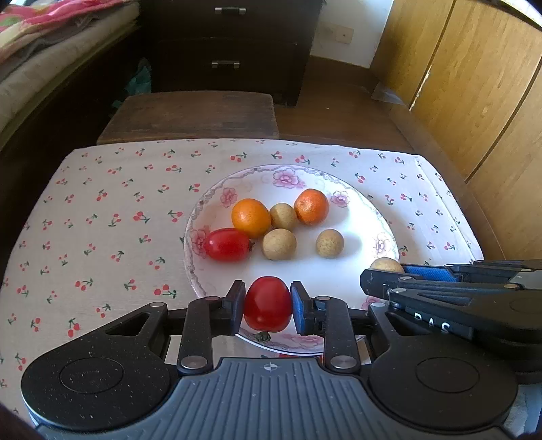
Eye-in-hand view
(1) What is the range offset of the spot at (188,21) behind the spot at (371,212)?
Solution: About 315 mm
(2) Report the depth value at the spot at (313,203).
Solution: About 230 mm
(3) How much distance separates the camera from the spot at (94,253)?
Solution: About 200 mm
(4) Which is the more distant of the spot at (101,284) and the spot at (390,425)?
Solution: The spot at (101,284)
(5) Please report the distance between the lens and the spot at (212,267).
Solution: About 199 mm
(6) Checking: how far is the spot at (390,425) from the spot at (188,21)?
Solution: About 896 mm
